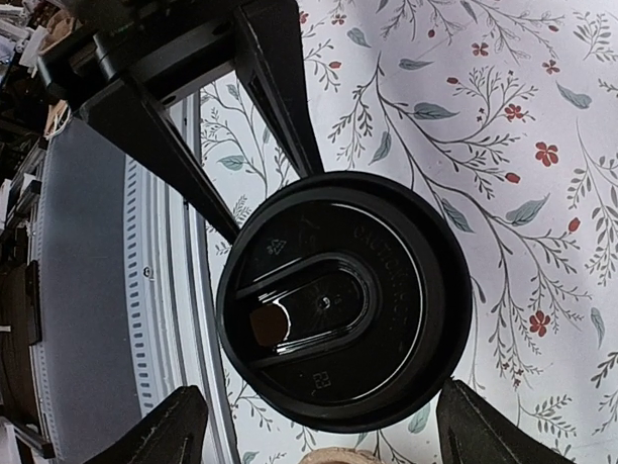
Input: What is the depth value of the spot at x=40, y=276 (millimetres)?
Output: Approx. 514 mm
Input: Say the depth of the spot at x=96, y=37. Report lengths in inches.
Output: Approx. 3.5 in
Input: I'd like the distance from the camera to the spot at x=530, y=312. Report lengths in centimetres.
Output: Approx. 17.0 cm
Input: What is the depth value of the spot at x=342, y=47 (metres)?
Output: Approx. 0.266 m
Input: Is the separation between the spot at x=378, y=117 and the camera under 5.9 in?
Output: No
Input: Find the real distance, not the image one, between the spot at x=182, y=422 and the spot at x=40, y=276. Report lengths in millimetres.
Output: Approx. 645 mm
